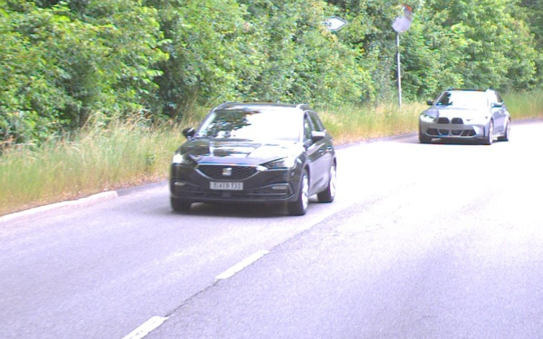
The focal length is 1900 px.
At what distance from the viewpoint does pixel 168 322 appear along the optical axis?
532 inches

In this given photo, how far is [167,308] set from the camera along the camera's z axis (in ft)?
46.9

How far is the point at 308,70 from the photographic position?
42603 mm

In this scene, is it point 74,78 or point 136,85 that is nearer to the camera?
point 74,78

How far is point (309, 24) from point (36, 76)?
18038mm

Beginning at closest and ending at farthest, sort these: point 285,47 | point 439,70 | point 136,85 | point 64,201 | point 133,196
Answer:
point 64,201 < point 133,196 < point 136,85 < point 285,47 < point 439,70

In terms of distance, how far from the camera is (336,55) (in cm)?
4581

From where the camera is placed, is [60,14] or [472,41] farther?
[472,41]

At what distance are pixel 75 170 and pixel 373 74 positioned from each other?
24983mm

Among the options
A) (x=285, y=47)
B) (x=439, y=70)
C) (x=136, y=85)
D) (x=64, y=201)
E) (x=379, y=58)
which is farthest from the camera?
(x=439, y=70)

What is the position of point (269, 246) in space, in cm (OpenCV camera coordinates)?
(-2, 82, 2057)

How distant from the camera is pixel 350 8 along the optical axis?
50685 mm

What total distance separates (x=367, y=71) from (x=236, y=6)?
13.8 m

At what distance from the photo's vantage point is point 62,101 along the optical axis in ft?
89.8

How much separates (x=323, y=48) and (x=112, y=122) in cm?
1482

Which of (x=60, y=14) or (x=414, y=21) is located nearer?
(x=60, y=14)

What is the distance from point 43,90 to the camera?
1052 inches

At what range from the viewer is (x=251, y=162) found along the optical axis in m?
24.9

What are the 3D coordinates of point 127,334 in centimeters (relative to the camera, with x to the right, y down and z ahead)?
(-95, 109, 1262)

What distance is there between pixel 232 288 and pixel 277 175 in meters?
8.88

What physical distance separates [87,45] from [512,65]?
39272 millimetres

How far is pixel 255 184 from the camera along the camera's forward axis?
24.9 metres

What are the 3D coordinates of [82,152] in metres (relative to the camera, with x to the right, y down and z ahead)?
(-2.63, -0.23, 26.57)
